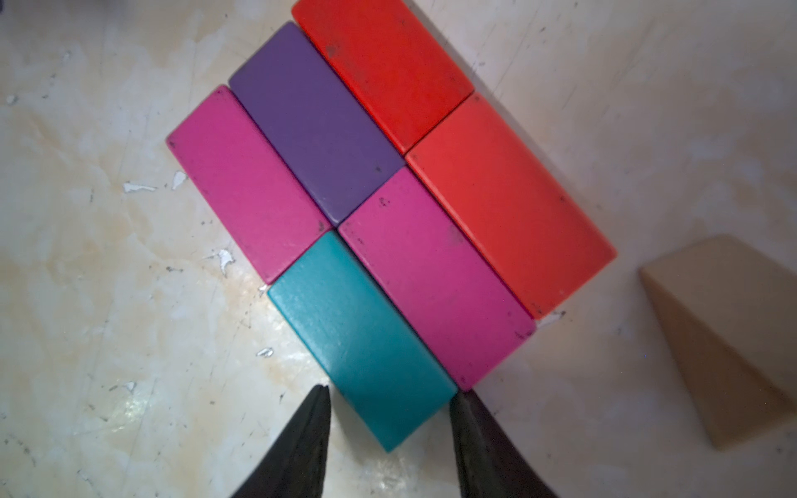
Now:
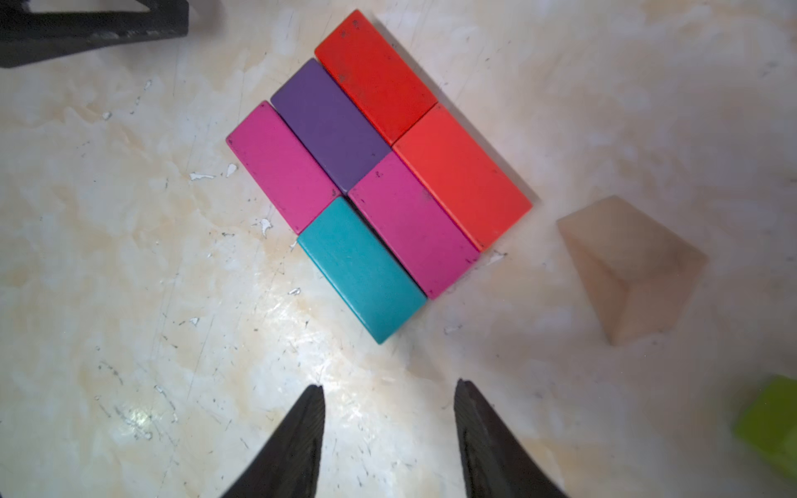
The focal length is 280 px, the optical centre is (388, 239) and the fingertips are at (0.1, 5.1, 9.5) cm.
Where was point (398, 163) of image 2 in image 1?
[414, 184]
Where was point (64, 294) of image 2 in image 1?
out of view
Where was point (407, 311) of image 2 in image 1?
[427, 405]
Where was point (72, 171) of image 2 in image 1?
out of view
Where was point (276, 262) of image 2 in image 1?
[239, 311]
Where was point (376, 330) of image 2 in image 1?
[382, 432]
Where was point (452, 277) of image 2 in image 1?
[495, 359]
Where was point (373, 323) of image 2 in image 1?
[377, 420]
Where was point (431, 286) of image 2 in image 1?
[463, 372]
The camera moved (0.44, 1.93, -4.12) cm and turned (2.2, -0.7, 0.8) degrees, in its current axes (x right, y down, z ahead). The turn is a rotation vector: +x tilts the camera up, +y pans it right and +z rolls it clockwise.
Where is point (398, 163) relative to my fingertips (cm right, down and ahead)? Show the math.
Same point in image 1: (414, 184)
Lens distortion: small, but non-square pixels can throw off triangulation
Depth by eye ≈ 12.7 cm
Right of the camera ≈ 0.5 cm
Down from the camera ≈ -3.2 cm
From the fingertips = (right, down, depth) − fingertips = (0.5, -3.2, 12.7) − (0.1, 5.1, 9.5) = (0.4, -8.3, 3.2) cm
Between the fingers? no
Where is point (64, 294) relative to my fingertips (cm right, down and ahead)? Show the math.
Same point in image 1: out of view, so can't triangulate
Depth by eye ≈ 16.3 cm
Right of the camera ≈ -18.9 cm
Down from the camera ≈ 3.0 cm
From the fingertips = (right, down, depth) − fingertips = (-18.9, 3.0, 16.3) − (0.1, 5.1, 9.5) = (-19.0, -2.1, 6.8) cm
Between the fingers? no
